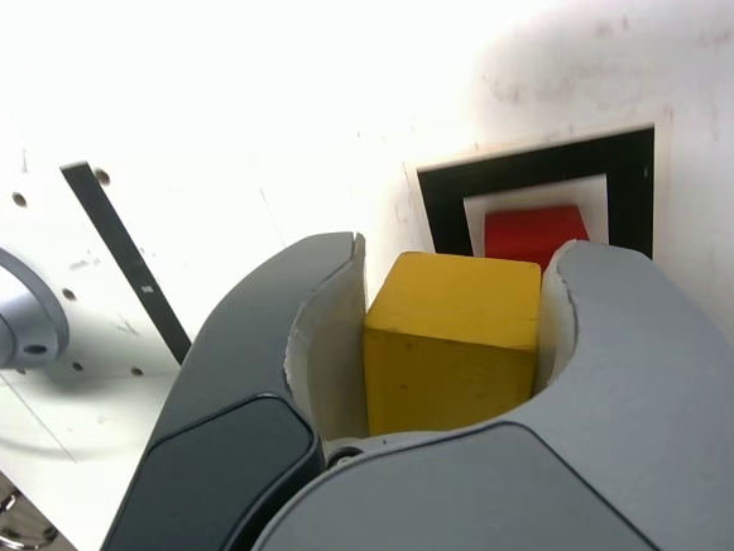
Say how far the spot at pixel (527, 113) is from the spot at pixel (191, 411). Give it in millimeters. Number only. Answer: 182
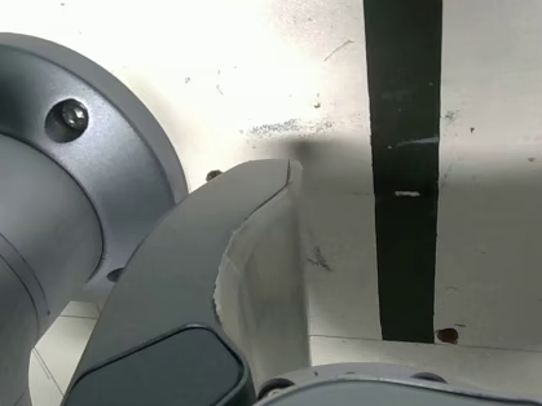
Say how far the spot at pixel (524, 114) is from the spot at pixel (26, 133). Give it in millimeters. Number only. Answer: 144
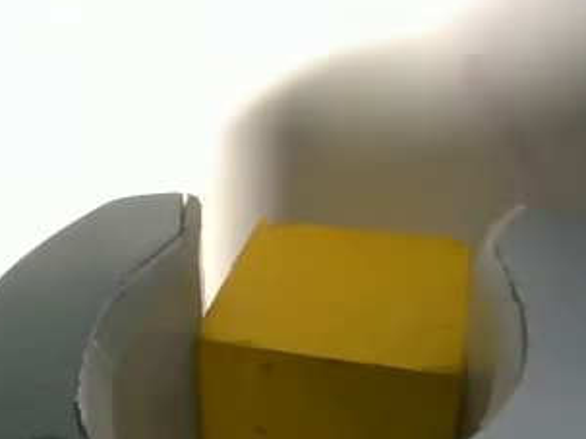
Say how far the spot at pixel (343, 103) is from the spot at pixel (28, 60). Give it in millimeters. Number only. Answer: 75
